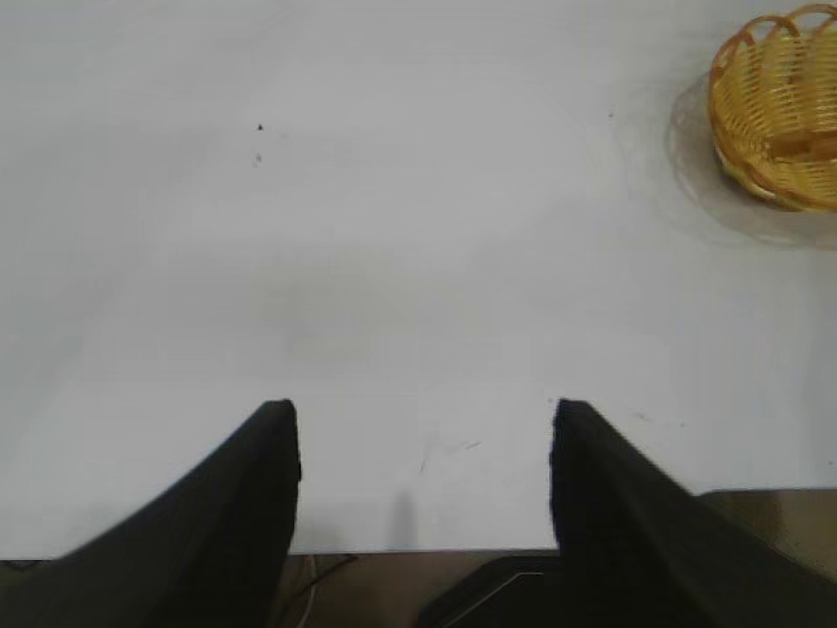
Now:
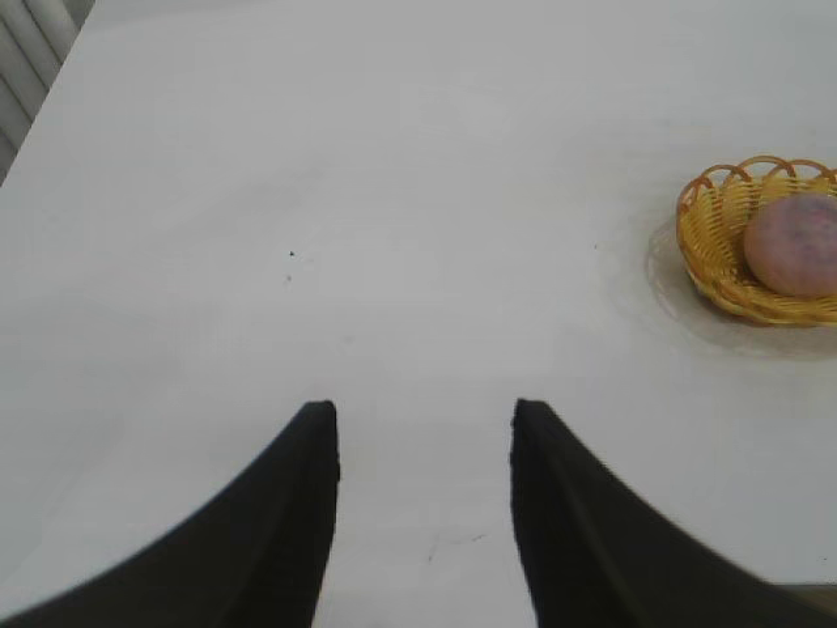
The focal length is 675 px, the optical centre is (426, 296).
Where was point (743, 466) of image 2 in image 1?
[755, 366]
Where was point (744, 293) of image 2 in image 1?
[776, 175]
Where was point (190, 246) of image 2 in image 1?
[144, 117]
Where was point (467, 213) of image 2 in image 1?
[464, 74]
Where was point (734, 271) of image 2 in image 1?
[766, 146]
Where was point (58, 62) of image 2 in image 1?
out of view
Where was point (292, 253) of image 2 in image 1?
[261, 126]
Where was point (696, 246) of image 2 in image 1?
[727, 118]
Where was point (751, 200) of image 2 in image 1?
[795, 59]
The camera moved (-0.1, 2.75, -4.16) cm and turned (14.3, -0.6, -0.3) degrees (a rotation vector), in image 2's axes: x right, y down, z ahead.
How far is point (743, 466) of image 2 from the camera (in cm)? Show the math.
Match in image 1: (755, 366)
Lens distortion: small
With the camera's turn undone = (755, 366) rotated by (-14.3, 0.6, 0.3) degrees = (783, 547)
Parallax in y = 547 - 466 = 81 px
Pixels from centre = 547 - 296 = 251 px
Depth = (focal length * move down - pixels from centre * move ahead) / parallax = (675 * 2.75 - 251 * (-4.16)) / 81 = (1856.25 - (-1044.16)) / 81 = 2900.41 / 81 = 35.8 cm
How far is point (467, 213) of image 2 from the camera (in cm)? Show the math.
Match in image 1: (464, 74)
Lens distortion: small
With the camera's turn undone = (464, 74) rotated by (-14.3, 0.6, 0.3) degrees = (470, 250)
Parallax in y = 250 - 213 = 37 px
Pixels from centre = 250 - 296 = -46 px
Depth = (focal length * move down - pixels from centre * move ahead) / parallax = (675 * 2.75 - (-46) * (-4.16)) / 37 = (1856.25 - 191.36) / 37 = 1664.89 / 37 = 45.0 cm
